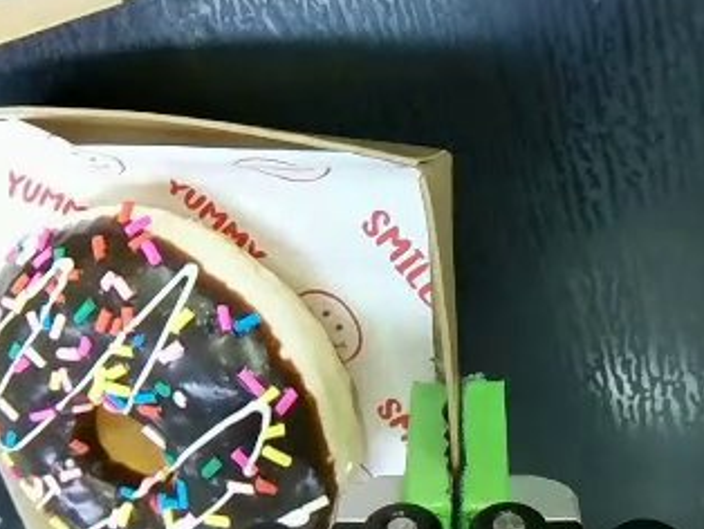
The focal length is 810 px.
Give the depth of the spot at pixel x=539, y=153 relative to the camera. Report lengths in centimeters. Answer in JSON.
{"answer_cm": 16.9}
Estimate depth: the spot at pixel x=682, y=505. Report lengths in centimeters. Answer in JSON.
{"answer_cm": 20.6}
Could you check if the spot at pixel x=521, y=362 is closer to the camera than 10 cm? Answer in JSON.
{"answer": false}
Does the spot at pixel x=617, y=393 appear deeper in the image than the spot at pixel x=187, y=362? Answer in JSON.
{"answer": true}
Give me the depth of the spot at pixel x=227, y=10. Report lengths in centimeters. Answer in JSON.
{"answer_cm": 16.8}
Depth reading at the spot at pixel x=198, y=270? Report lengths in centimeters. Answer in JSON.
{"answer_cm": 14.8}
